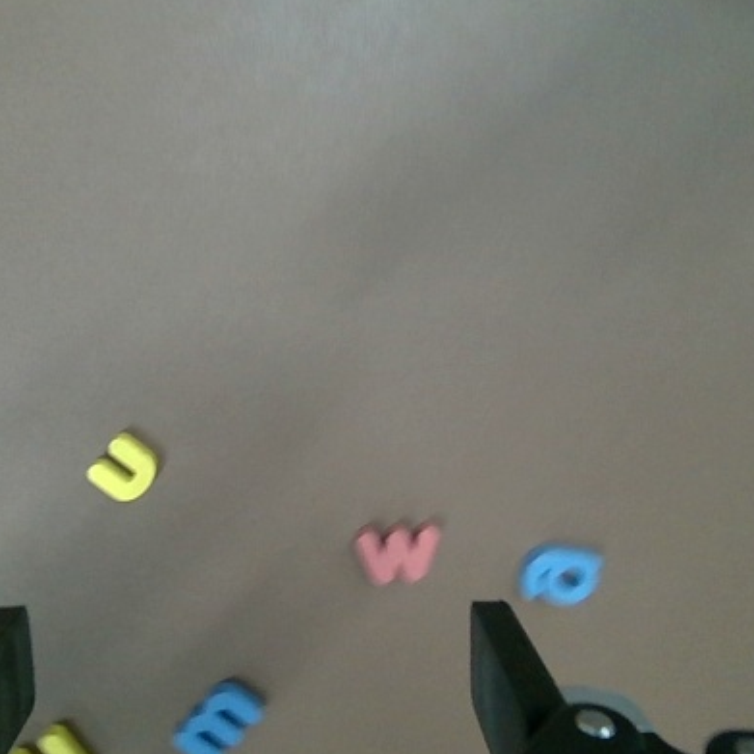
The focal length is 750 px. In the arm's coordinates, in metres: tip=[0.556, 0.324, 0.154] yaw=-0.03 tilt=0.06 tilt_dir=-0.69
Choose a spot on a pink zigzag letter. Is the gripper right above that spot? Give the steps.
Pink zigzag letter: pixel (402, 552)
Going straight down, the gripper lands at: (255, 425)
Gap right in the image ≈ 0.063 m
Gap up in the image ≈ -0.057 m
Image right, in the arm's axes = (cos(yaw), sin(yaw)) = (cos(-0.03), sin(-0.03)) = (1.000, -0.030)
Image up, in the arm's axes = (-sin(yaw), cos(yaw)) = (0.030, 1.000)
Move = gap right × image right + gap up × image up = 0.063 × (1.000, -0.030) + (-0.057) × (0.030, 1.000) = (0.061, -0.059) m
New position = tip + move = (0.556, 0.324) + (0.061, -0.059) = (0.617, 0.265) m
Length of the move = √(0.061² + (-0.059)²) = 0.085 m
Lined up (within 0.02 m)? 0.085 ≥ 0.02, so no
